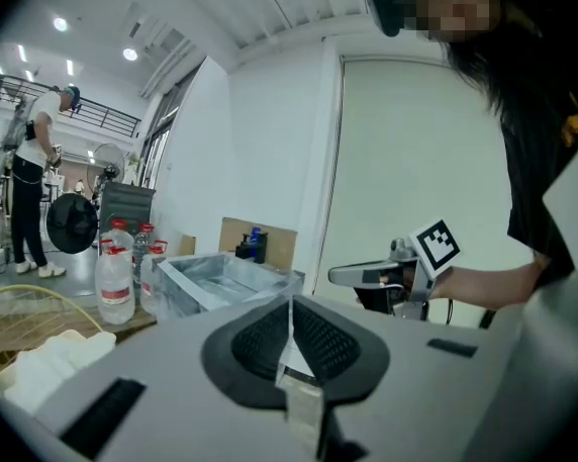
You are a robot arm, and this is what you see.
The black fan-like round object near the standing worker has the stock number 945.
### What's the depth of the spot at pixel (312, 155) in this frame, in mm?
808

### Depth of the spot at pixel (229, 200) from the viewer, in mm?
1082

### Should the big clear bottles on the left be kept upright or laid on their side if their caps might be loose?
Upright

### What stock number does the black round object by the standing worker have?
Stock number 945

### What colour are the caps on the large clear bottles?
The caps on the large clear bottles are red.

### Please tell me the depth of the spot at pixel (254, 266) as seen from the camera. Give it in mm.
771

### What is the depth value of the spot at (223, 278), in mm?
821

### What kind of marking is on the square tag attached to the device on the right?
A blocky black-and-white pattern

